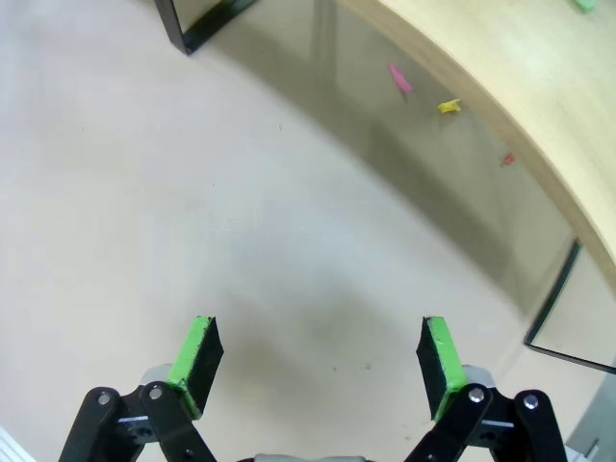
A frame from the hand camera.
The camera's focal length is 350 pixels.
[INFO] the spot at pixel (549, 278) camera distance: 28 cm.
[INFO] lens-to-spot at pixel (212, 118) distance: 25 cm.
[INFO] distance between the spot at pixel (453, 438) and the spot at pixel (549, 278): 28 cm.
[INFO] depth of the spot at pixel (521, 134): 10 cm.
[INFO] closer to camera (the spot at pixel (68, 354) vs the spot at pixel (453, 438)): The spot at pixel (453, 438).
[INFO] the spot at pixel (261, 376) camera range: 24 cm.
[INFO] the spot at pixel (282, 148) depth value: 25 cm.
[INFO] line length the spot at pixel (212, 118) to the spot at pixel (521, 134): 21 cm.
